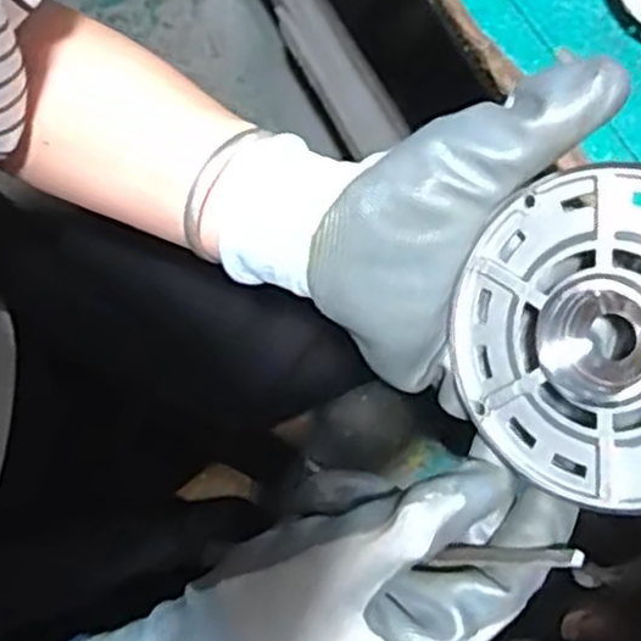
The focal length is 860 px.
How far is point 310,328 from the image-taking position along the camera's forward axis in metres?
0.499

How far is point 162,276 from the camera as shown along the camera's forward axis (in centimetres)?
51.2

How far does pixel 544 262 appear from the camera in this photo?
0.278 m

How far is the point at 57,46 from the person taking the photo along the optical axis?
361mm

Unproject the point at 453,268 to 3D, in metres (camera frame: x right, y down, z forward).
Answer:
(0.047, -0.018, 0.293)

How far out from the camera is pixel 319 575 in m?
0.261

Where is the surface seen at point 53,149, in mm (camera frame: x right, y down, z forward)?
(-109, -71, 365)

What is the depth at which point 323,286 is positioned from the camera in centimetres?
31.9

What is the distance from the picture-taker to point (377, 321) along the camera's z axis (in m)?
0.313

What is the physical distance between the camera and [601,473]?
274 mm

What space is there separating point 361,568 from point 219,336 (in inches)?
11.17

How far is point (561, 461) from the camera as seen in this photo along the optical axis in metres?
0.284

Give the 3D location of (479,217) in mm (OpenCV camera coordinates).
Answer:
(55, -35, 285)
